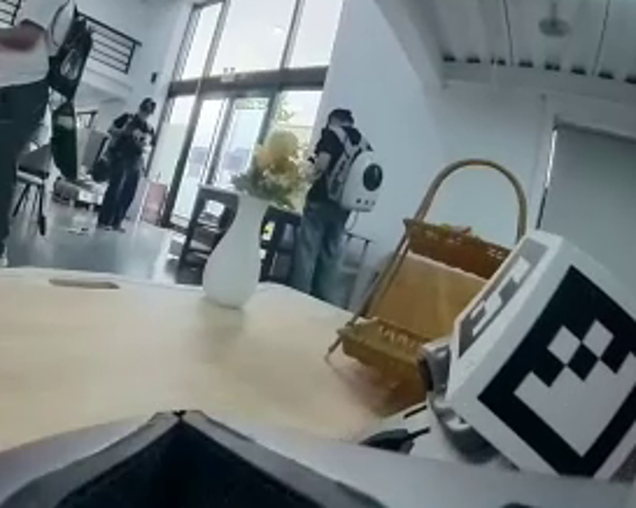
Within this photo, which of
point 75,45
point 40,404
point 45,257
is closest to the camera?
point 40,404

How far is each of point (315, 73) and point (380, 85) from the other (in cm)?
100.9

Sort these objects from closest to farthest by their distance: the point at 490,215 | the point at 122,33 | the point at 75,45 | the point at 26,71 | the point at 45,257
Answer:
the point at 26,71 < the point at 75,45 < the point at 45,257 < the point at 490,215 < the point at 122,33

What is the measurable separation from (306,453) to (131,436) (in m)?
0.045

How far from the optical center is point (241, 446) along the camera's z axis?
0.081 metres

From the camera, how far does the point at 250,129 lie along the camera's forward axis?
474.8 centimetres

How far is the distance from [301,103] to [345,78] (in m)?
0.751

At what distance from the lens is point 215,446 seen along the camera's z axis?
83mm

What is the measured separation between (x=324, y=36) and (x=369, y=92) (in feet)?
4.141

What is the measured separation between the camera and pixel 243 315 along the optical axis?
594mm

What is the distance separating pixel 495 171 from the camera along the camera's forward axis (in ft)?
10.783

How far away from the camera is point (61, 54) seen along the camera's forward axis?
1.116 m

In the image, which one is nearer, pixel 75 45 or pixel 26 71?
pixel 26 71

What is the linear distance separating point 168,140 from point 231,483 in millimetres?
6102

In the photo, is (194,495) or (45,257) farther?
(45,257)

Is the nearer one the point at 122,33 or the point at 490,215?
the point at 490,215

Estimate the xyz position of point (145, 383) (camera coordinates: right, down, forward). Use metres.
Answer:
(-0.139, 0.114, 0.265)

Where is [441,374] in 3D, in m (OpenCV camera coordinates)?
(0.059, 0.055, 0.170)

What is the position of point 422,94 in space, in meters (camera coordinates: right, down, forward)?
(1.116, -1.548, 3.547)

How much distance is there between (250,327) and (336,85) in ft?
12.901

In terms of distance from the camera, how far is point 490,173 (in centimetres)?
329.9

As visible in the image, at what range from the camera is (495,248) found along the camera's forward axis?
0.448 meters

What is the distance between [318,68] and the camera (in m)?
4.284
